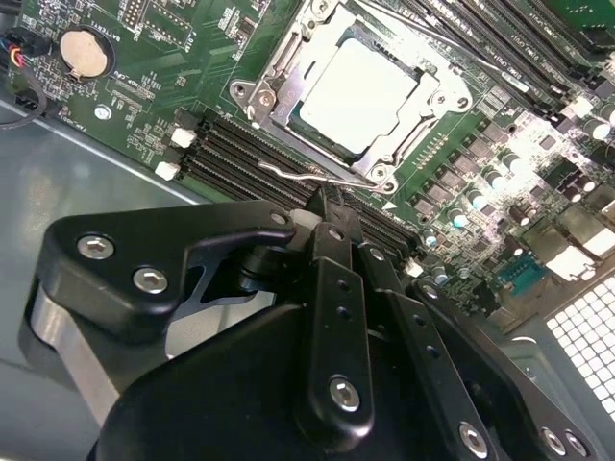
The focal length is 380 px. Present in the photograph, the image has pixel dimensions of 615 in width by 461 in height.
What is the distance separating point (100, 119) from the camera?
191mm

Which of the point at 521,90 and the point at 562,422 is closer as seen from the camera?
the point at 562,422

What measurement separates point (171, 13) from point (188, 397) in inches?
6.55

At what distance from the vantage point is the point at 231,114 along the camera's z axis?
0.624ft

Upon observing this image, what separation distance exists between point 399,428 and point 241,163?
0.521 ft

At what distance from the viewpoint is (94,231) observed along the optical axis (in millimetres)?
74

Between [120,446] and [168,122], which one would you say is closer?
[120,446]

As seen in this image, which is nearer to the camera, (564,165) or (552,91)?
(552,91)

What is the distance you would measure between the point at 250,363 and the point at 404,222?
0.572 ft

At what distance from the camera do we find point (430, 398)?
7.0 centimetres

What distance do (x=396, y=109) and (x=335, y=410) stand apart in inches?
6.09

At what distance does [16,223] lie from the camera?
0.214 metres

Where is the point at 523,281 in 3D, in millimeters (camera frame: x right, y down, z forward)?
(137, 34, 239)

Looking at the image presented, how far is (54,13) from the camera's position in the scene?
0.542ft

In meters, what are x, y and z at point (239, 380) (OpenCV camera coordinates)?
(-0.011, 0.026, 0.064)

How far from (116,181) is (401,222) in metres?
0.158

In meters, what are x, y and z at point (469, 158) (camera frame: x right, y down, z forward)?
(0.086, -0.037, 0.199)

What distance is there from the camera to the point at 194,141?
188mm

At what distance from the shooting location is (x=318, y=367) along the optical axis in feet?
0.214

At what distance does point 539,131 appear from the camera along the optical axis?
195 millimetres

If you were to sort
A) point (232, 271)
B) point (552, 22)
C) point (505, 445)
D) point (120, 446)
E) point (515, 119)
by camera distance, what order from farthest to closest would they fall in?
point (515, 119), point (552, 22), point (232, 271), point (505, 445), point (120, 446)

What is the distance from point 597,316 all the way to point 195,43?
0.797 feet

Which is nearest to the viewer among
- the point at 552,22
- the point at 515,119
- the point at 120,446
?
the point at 120,446
